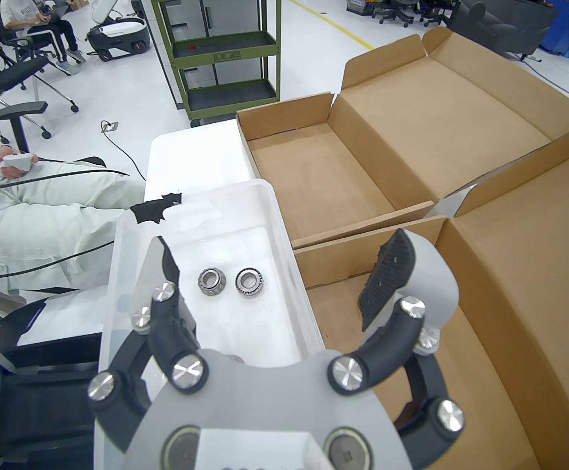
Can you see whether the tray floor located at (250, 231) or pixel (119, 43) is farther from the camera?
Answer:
pixel (119, 43)
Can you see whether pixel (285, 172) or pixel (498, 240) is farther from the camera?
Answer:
pixel (285, 172)
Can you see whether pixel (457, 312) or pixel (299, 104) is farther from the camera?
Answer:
pixel (299, 104)
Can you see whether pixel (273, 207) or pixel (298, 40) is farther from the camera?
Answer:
pixel (298, 40)
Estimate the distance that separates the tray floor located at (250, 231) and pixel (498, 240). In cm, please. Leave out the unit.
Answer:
31.9
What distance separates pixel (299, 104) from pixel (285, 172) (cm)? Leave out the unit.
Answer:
15.3
